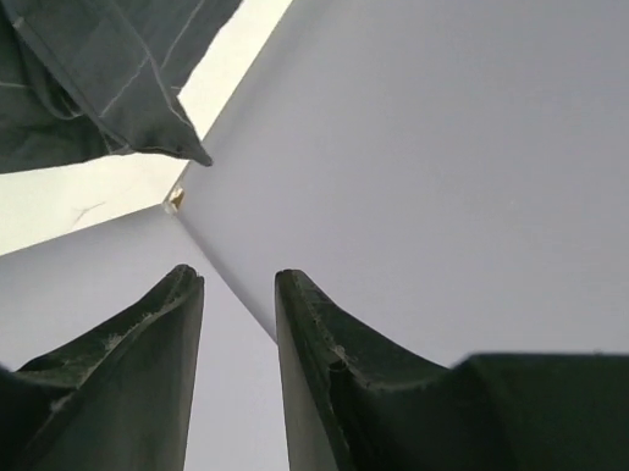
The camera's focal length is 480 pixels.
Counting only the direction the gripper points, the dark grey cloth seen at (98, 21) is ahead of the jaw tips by 107 mm.
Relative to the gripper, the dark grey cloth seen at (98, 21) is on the left.
